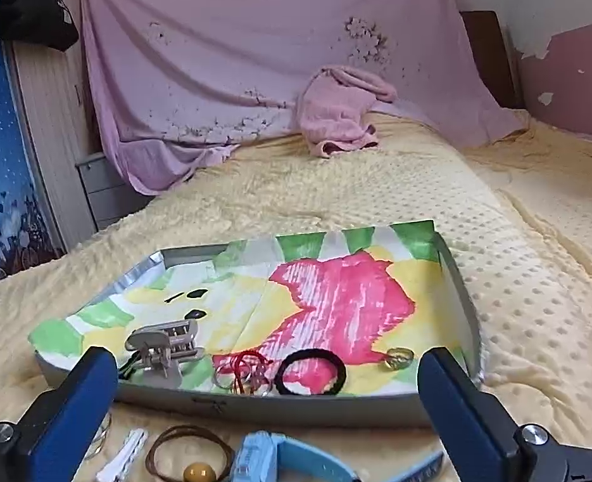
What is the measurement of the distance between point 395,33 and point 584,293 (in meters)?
1.44

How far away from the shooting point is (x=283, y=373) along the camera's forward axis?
27.4 cm

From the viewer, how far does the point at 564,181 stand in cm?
72.9

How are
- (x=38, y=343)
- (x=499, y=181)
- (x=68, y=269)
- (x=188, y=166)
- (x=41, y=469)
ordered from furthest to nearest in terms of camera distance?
(x=188, y=166)
(x=499, y=181)
(x=68, y=269)
(x=38, y=343)
(x=41, y=469)

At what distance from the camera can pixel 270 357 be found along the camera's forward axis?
29.7 centimetres

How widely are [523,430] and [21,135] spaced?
1502 millimetres

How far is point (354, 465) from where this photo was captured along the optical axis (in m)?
0.19

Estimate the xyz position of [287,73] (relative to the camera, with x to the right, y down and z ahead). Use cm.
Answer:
(-2.5, -68.6, 149.5)

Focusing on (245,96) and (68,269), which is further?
(245,96)

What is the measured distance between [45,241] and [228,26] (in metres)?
1.17

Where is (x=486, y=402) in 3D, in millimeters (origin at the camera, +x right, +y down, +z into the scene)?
(47, 38, 80)

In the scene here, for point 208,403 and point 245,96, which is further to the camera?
point 245,96

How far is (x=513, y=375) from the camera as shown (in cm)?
22.4

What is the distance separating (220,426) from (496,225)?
1.420ft

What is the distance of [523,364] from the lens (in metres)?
0.23

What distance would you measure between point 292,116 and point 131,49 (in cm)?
83.4

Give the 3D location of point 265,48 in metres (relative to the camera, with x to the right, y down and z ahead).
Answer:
(-0.117, -0.818, 1.512)

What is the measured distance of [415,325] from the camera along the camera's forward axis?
30.6 centimetres

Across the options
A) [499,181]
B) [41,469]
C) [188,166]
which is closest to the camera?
[41,469]

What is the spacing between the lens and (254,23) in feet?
4.94

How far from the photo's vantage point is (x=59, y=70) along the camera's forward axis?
4.277 feet

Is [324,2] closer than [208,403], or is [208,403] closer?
[208,403]

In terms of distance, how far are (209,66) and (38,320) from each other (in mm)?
1373
